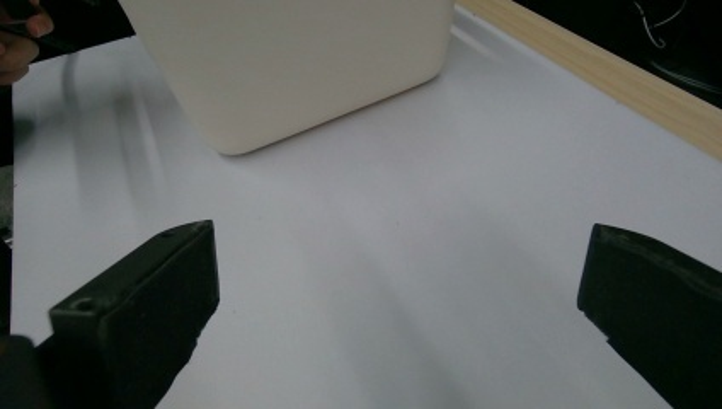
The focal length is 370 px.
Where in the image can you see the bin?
(290, 69)

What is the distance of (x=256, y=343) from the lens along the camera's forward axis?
0.223 metres

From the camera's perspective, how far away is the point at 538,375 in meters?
0.202

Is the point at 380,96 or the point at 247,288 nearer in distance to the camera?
the point at 247,288

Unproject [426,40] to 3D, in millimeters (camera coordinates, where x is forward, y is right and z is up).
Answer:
(316, 57, 142)

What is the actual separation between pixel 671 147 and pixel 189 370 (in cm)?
39.3

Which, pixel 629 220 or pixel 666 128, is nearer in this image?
pixel 629 220

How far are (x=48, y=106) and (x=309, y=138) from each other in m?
0.287

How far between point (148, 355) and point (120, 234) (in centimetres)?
26.0

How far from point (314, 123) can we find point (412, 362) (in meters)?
0.208

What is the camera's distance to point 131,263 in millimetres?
69

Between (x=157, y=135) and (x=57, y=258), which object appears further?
(x=157, y=135)

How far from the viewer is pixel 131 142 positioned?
13.45 inches

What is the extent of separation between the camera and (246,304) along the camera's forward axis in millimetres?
239

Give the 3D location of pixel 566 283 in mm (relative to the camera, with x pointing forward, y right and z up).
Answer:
(233, 131, -50)

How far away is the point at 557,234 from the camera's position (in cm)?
25.6

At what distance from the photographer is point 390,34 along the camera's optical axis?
11.54 inches

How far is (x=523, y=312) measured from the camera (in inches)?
8.80
